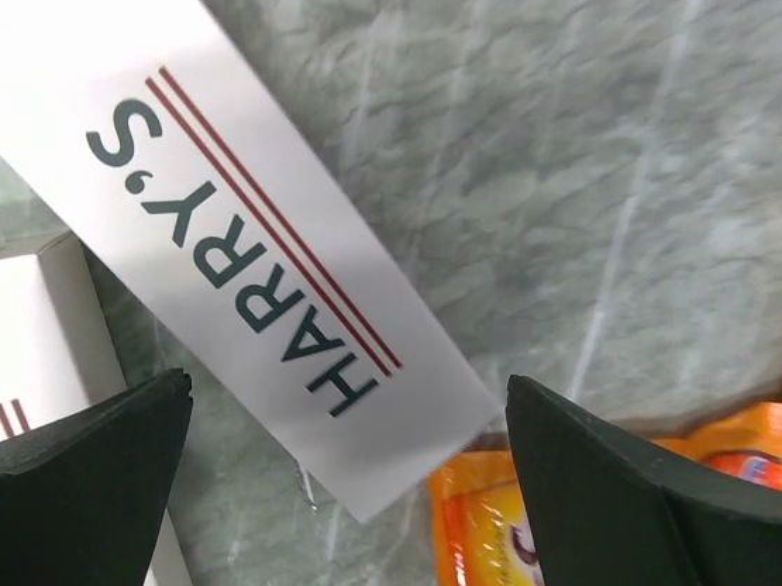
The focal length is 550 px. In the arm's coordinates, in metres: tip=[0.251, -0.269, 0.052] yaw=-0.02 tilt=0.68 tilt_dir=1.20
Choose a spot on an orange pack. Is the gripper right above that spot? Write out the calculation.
Orange pack: pixel (488, 564)
Spot straight below the gripper: (342, 379)
Error right in the image: about 0.056 m
Error up in the image: about -0.079 m
Image right, in the arm's axes = (cos(yaw), sin(yaw)) = (cos(-0.02), sin(-0.02)) = (1.000, -0.020)
Image up, in the arm's axes = (-sin(yaw), cos(yaw)) = (0.020, 1.000)
Move = error right * image right + error up * image up = 0.056 * (1.000, -0.020) + (-0.079) * (0.020, 1.000) = (0.054, -0.080) m
New position = tip + move = (0.251, -0.269) + (0.054, -0.080) = (0.305, -0.349) m
Distance to move = sqrt(0.054^2 + (-0.080)^2) = 0.097 m
Lined up (within 0.02 m)? 0.097 >= 0.02, so no
